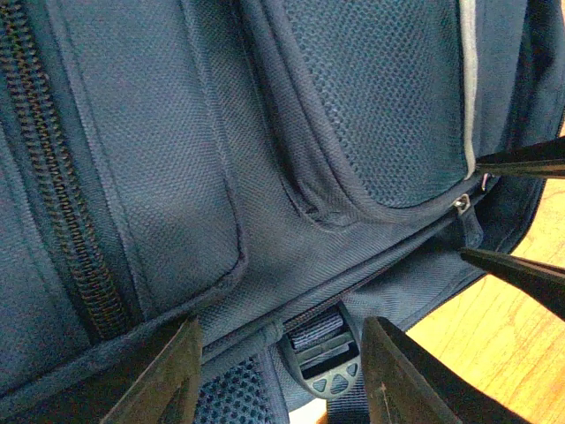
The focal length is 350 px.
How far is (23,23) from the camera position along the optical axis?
7.1cm

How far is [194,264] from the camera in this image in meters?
0.096

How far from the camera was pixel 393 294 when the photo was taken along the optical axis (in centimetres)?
16.8

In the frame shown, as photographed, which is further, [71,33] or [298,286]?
[298,286]

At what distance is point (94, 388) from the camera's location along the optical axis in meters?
0.059

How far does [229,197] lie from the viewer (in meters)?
0.099

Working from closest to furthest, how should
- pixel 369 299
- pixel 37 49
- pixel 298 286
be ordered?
pixel 37 49, pixel 298 286, pixel 369 299

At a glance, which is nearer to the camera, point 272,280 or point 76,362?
point 76,362

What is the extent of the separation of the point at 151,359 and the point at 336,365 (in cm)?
9.4

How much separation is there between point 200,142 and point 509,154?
13.6 cm

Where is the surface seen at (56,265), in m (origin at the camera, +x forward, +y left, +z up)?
(0.078, 0.051, -0.012)

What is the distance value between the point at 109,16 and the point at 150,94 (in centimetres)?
1.8

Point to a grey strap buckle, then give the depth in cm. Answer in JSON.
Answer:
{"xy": [325, 353], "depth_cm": 14.4}

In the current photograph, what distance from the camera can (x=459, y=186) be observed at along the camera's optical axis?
148mm

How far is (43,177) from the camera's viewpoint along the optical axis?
7.5 centimetres

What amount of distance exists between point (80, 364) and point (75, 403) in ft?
0.101

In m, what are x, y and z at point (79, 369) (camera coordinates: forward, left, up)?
(0.082, 0.048, -0.037)

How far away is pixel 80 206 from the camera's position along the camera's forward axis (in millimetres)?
79
